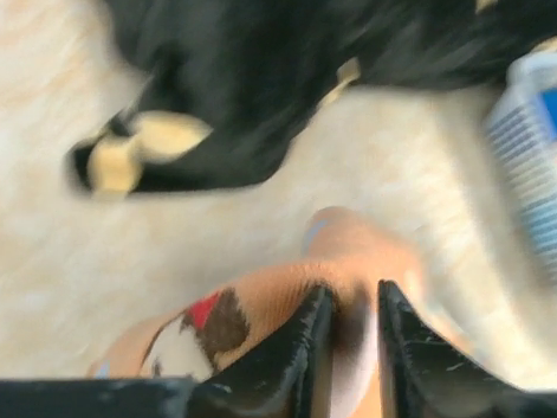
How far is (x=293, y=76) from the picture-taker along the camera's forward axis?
41.7cm

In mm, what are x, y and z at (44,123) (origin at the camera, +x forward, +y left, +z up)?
(446, 187, 68)

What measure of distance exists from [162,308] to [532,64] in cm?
45.5

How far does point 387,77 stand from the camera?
50.9cm

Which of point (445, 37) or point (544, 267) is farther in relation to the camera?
point (544, 267)

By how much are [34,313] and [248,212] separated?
18.6 centimetres

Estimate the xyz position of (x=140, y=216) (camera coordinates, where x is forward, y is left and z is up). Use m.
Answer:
(0.448, 0.113, -0.006)

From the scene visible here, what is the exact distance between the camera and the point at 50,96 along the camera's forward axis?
1.490ft

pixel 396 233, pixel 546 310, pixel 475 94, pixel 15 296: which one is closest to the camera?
pixel 15 296

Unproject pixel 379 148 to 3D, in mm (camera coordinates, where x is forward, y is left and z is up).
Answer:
(558, -112, 67)

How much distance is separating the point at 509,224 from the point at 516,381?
1.887 feet

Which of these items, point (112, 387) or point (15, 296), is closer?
point (112, 387)

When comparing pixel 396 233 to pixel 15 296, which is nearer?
pixel 15 296

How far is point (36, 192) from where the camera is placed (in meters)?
0.427

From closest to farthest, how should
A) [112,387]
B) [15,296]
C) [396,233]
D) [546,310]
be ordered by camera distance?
[112,387], [15,296], [396,233], [546,310]

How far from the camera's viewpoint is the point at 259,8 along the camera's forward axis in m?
0.382

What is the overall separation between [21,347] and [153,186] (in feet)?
0.503

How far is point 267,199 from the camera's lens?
49.2cm

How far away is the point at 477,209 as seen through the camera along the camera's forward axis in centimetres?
58.1

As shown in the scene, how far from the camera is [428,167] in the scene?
1.888 feet

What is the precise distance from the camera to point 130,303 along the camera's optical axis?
42.3cm

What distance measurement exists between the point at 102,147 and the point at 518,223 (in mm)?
471

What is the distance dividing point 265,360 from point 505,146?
0.569 metres
